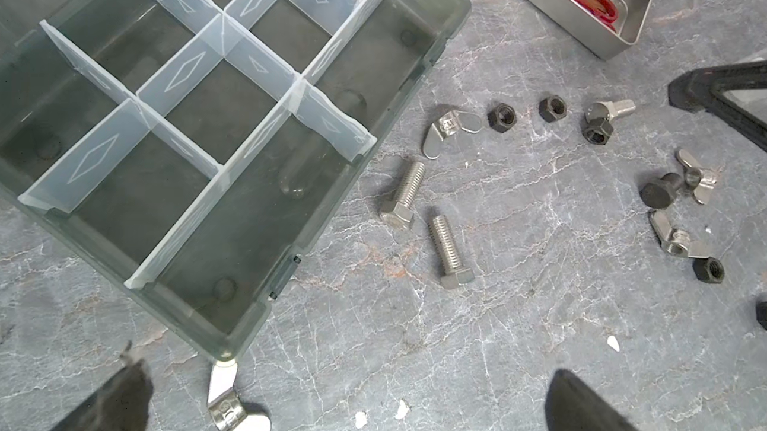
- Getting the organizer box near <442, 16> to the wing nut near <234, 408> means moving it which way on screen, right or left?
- left
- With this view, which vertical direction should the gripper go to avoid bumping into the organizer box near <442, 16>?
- down
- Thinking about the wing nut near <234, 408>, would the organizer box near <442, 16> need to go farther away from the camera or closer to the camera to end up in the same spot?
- closer
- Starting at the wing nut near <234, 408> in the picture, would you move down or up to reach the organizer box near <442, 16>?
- up
